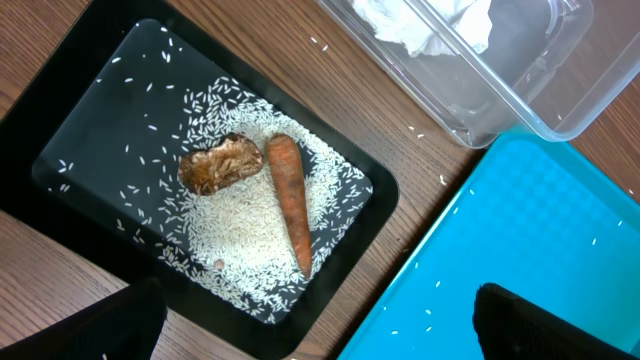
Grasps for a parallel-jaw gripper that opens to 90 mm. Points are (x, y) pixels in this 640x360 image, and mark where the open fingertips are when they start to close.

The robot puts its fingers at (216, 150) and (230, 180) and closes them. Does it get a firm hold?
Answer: No

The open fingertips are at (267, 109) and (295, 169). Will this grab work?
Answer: No

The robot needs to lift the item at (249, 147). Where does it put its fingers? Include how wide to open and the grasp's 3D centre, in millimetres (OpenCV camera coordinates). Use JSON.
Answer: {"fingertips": [[208, 135], [237, 195]], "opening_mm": 56, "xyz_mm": [-83, -13, 274]}

